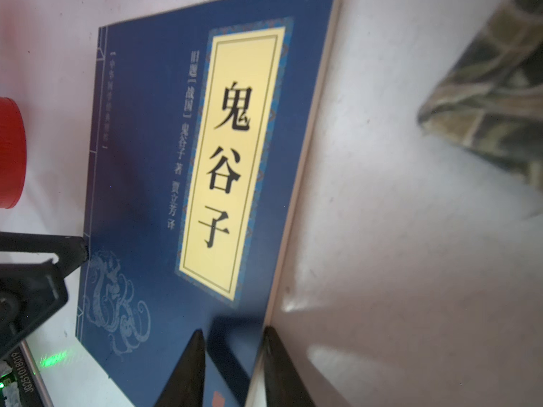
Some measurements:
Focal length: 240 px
depth of the spot at x=430, y=245
(Unit: centimeters) Answer: 7.5 cm
Where along the depth axis is the spot at x=135, y=256, counting from the camera? (Unit: centimeters) Answer: 12.2 cm
distance the spot at x=135, y=256 and the spot at x=337, y=211
(Unit: centimeters) Answer: 10.6 cm
